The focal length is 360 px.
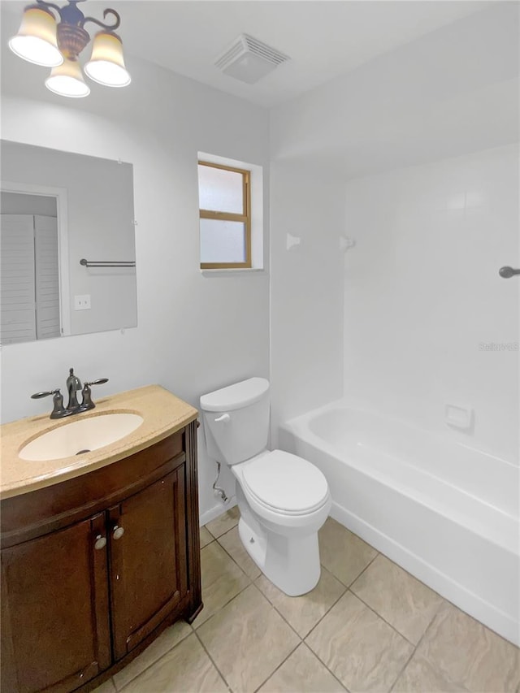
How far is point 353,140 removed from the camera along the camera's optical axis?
1.78 metres

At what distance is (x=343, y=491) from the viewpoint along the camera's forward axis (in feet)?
6.77

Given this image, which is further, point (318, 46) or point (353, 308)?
point (353, 308)

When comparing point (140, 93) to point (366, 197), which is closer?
point (140, 93)

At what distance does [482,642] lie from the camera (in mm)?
1432

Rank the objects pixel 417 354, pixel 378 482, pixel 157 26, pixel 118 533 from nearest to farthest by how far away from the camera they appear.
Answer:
1. pixel 118 533
2. pixel 157 26
3. pixel 378 482
4. pixel 417 354

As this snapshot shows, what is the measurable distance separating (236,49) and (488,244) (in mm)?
1612

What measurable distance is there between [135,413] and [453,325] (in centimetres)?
189

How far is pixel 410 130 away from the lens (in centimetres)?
165

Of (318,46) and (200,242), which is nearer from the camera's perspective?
(318,46)

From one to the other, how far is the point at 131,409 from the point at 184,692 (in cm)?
103

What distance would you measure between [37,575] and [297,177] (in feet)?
7.52

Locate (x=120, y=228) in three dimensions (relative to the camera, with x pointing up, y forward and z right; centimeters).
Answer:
(52, 159, -62)

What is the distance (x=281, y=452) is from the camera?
6.52 ft

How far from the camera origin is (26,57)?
3.62 feet

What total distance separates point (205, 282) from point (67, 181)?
2.46 ft

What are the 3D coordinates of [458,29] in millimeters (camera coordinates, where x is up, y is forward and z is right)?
(1177, 1328, 738)

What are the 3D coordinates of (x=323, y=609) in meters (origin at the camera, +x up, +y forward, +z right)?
(-1.17, 1.58, 0.28)

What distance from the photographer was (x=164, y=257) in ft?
5.70

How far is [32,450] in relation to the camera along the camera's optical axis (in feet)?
4.15

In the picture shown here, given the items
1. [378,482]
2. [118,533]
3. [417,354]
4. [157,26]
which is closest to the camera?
[118,533]

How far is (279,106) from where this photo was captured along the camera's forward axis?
2021 mm

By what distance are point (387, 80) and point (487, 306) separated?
1284 millimetres
